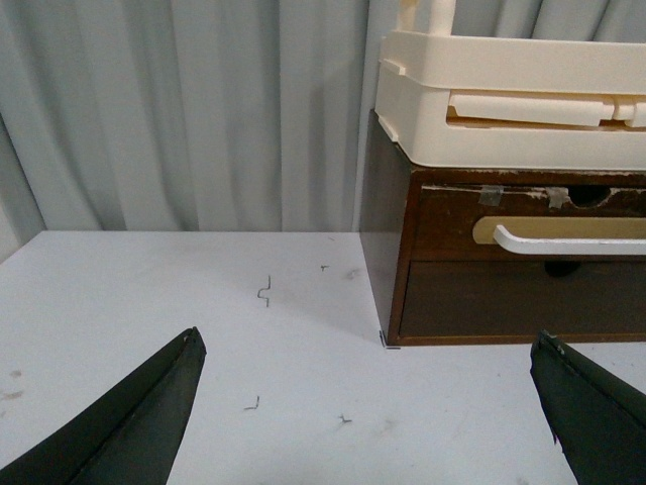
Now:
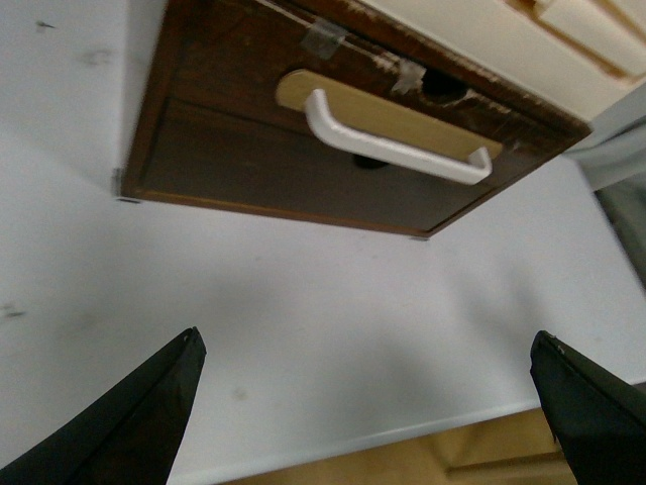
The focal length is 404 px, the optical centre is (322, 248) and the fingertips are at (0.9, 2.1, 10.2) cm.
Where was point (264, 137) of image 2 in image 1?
[474, 271]
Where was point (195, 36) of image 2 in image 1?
[420, 220]
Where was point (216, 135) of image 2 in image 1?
[443, 279]
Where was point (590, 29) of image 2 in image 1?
out of view
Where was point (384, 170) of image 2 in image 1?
[578, 273]
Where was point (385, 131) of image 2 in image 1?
[557, 235]
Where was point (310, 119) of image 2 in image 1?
[500, 242]
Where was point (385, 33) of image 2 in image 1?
[527, 178]
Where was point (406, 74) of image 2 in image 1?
[554, 195]
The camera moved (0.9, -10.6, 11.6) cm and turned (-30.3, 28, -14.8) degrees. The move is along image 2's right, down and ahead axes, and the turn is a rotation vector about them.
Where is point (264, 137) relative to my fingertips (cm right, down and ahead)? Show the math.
Match in image 1: (474, 271)
Lens distortion: small
Without the rotation = (474, 271) rotated by (30.3, -28, 14.8) degrees = (290, 60)
Shift in y = 60 − 137 = -77 px
Pixels from centre = 60 − 248 = -188 px
Depth = (focal length × move down − pixels from centre × move ahead) ÷ shift = (404 × (-10.6) − (-188) × 11.6) ÷ (-77) = (-4282.4 − (-2180.8)) ÷ (-77) = -2101.6 ÷ (-77) = 27.3 cm
Right of the camera = (x − centre x) × depth ÷ focal length = (264 − 322) × 27.3 ÷ 404 = -3.9 cm
Down from the camera = (y − centre y) × depth ÷ focal length = (137 − 248) × 27.3 ÷ 404 = -7.5 cm
Offset = (right, down, depth) − fingertips = (-3.9, -7.5, 27.3) − (0.9, 2.1, 10.2) = (-4.8, -9.6, 17.1) cm
Is that point where the fingertips would close? no
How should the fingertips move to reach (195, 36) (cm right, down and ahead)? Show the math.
Match in image 1: (420, 220)
Lens distortion: small
Without the rotation = (420, 220) rotated by (30.3, -28, 14.8) degrees = (253, -24)
Shift in y = -24 − 36 = -60 px
Pixels from centre = -24 − 248 = -272 px
Depth = (focal length × move down − pixels from centre × move ahead) ÷ shift = (404 × (-10.6) − (-272) × 11.6) ÷ (-60) = (-4282.4 − (-3155.2)) ÷ (-60) = -1127.2 ÷ (-60) = 18.8 cm
Right of the camera ≈ -6.0 cm
Down from the camera ≈ -10.0 cm
Offset = (right, down, depth) − fingertips = (-6.0, -10.0, 18.8) − (0.9, 2.1, 10.2) = (-6.9, -12.1, 8.6) cm
Is that point where the fingertips would close? no
